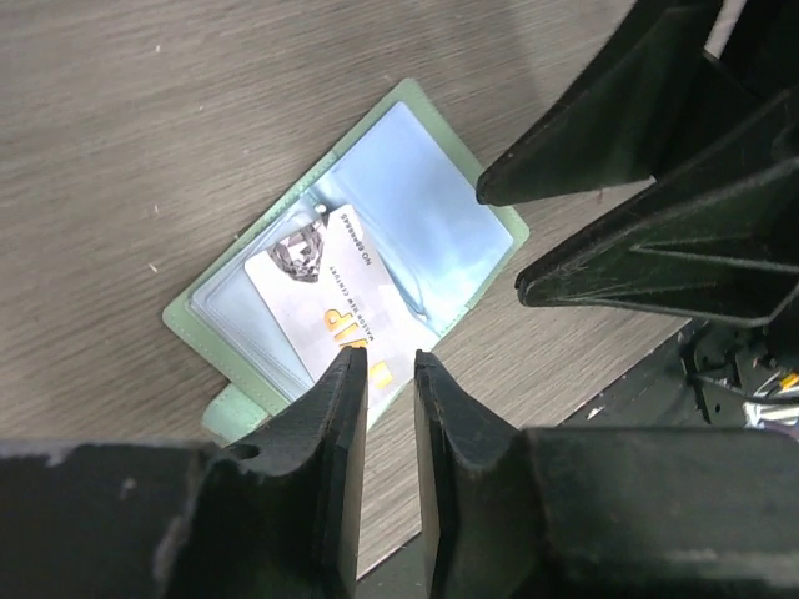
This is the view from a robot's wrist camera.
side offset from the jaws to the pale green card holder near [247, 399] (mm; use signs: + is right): -62
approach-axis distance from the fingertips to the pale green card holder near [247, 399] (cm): 2
